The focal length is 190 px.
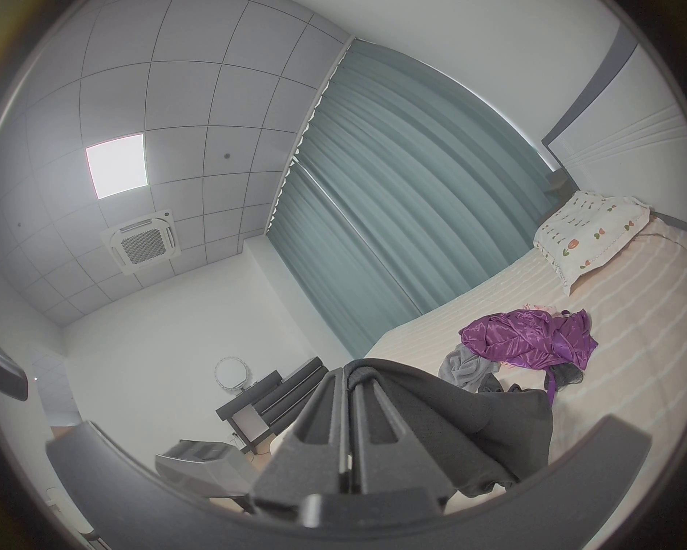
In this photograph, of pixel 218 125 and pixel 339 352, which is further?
pixel 339 352

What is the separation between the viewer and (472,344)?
0.50m

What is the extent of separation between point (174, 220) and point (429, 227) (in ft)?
9.55

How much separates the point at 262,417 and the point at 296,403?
19.74 inches

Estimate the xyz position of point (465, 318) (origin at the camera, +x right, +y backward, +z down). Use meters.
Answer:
(0.660, -0.897, 0.237)

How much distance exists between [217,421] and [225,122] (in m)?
3.58

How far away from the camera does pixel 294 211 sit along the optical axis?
104.94 inches

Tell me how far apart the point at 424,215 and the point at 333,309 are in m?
1.91

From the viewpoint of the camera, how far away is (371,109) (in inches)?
56.20

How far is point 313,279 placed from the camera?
2.92 meters

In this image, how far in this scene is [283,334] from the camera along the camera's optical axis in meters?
3.01

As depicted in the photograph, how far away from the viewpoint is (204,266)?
2903 millimetres

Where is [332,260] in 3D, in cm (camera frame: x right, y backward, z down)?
(-14.5, -250.1, -19.5)

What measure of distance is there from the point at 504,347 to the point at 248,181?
2865 millimetres

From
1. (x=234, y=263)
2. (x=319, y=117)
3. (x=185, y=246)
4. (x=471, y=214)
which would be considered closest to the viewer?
(x=471, y=214)

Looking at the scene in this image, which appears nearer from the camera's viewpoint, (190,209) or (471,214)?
(471,214)

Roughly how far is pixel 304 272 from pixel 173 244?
2.03 meters

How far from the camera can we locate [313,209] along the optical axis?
239.1cm

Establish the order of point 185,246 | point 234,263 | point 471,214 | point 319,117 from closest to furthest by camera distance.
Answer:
point 471,214 < point 319,117 < point 185,246 < point 234,263

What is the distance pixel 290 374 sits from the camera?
8.681 ft

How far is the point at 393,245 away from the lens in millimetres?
1853

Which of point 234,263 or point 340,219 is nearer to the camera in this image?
point 340,219

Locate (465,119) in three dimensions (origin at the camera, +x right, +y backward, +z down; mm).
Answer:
(937, -1021, -1193)
